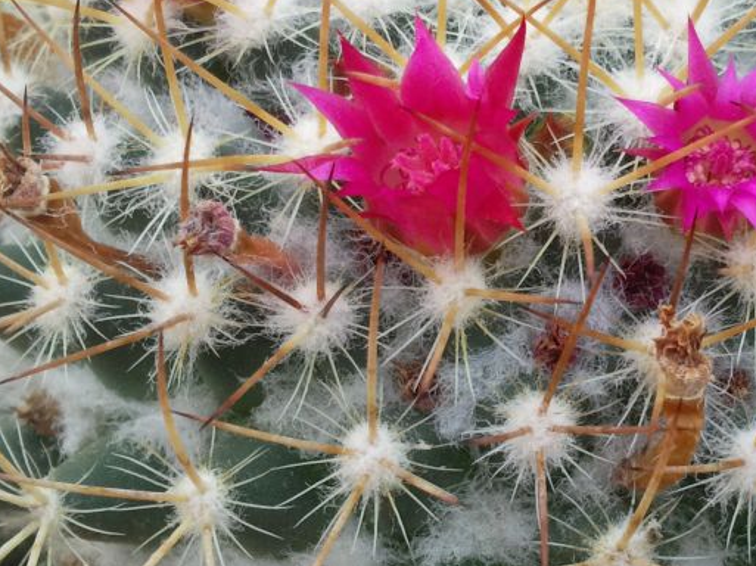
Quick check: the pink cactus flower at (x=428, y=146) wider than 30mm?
no
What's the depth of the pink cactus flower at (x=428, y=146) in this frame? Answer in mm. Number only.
127
